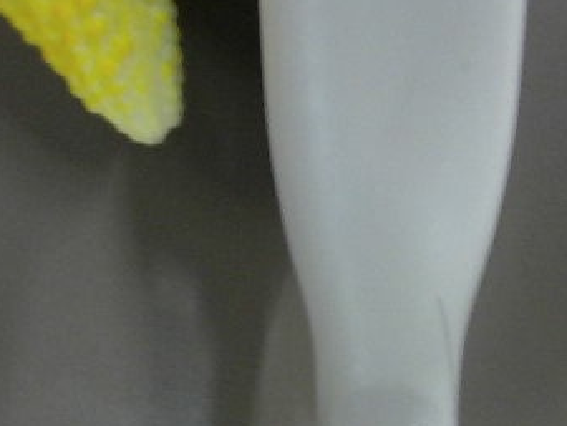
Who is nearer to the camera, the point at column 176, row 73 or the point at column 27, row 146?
The point at column 176, row 73
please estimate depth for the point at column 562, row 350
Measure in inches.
7.7 inches
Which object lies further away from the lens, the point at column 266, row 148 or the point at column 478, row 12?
The point at column 266, row 148
